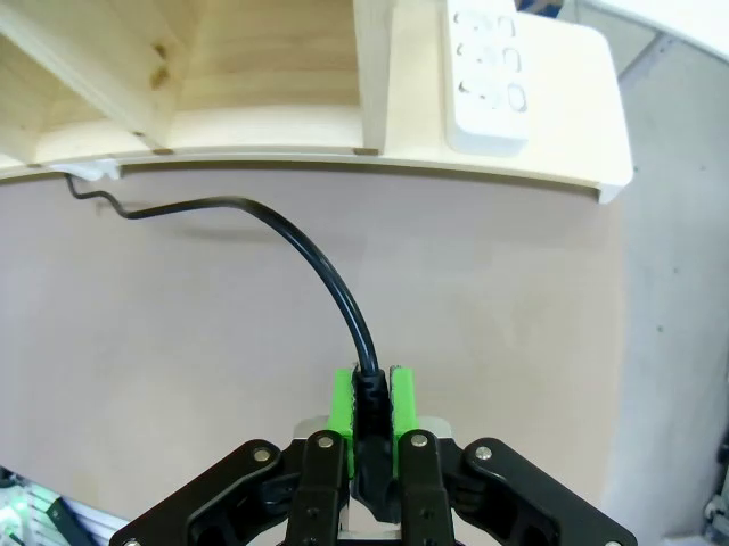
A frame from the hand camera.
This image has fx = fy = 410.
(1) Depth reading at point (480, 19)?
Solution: around 31.9 centimeters
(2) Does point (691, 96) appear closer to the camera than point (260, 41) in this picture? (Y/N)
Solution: N
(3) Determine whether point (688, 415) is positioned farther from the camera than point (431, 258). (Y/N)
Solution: Y
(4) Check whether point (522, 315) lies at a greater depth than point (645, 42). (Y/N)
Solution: N
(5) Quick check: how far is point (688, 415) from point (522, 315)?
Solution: around 148.1 centimeters
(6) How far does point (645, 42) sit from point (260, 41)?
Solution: around 195.6 centimeters
